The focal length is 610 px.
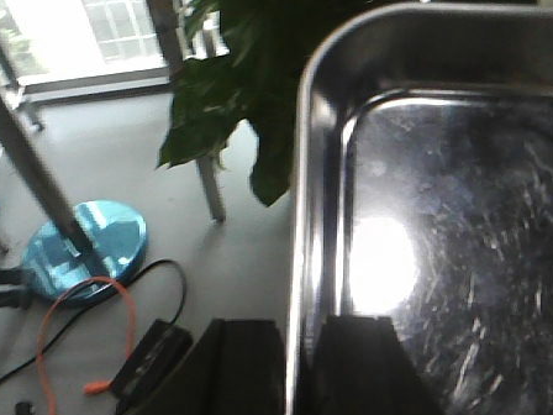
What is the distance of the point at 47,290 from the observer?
1.472 meters

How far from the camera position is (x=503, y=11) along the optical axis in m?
0.189

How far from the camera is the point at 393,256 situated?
17.9 cm

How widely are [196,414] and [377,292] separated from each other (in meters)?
0.096

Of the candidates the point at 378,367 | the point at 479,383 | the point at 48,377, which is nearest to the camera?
the point at 378,367

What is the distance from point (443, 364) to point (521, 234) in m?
0.050

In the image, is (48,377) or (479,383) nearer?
(479,383)

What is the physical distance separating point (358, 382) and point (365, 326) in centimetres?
1.5

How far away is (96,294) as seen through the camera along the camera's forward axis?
145.7cm

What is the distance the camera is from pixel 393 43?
200 mm

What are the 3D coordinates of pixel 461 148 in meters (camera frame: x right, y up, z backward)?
(0.062, 0.020, -0.203)

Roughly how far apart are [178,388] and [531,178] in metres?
0.149

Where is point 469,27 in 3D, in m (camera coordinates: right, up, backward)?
(0.063, 0.058, -0.195)

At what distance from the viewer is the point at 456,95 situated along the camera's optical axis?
21.4cm

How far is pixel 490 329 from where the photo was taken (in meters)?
0.172

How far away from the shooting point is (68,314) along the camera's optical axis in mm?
1435

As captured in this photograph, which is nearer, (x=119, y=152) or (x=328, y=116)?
(x=328, y=116)
